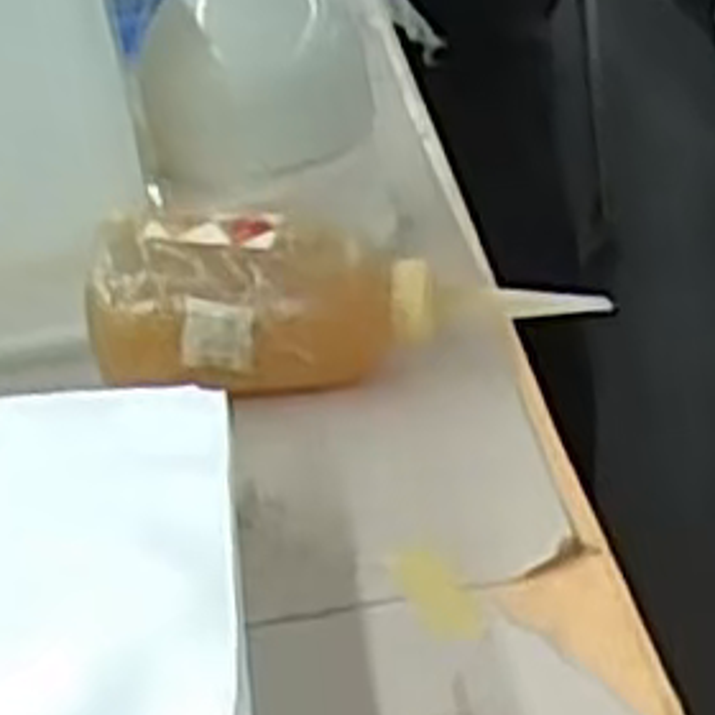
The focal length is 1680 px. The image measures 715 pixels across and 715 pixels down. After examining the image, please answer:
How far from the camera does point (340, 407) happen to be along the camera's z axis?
1.916 ft

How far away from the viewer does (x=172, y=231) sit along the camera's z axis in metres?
0.581

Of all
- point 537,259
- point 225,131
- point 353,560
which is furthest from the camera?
point 537,259

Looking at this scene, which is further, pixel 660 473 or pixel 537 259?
pixel 660 473

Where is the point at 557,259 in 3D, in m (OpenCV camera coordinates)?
(0.193, -0.094, 1.624)

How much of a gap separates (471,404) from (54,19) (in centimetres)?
19.4

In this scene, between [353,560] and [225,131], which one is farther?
[225,131]

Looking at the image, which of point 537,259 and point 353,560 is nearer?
point 353,560

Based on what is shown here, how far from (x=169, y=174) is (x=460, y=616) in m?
0.253

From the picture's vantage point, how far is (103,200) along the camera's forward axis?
0.616 meters

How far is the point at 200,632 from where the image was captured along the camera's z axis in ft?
1.372

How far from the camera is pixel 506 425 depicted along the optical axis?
22.10 inches

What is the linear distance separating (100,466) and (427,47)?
585 mm

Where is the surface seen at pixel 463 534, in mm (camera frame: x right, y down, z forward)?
(33, 55, 513)

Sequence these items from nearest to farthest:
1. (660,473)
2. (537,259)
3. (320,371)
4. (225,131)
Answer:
(320,371) < (225,131) < (537,259) < (660,473)

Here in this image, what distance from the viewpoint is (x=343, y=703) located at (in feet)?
1.466

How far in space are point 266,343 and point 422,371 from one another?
5.9 centimetres

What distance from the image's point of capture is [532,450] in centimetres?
53.9

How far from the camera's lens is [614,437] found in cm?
183.2

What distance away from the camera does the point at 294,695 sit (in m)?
0.449

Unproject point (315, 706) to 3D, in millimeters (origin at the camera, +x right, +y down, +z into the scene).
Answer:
(-11, 94, 445)

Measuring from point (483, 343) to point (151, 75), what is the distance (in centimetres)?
39.7

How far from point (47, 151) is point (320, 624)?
0.221 metres
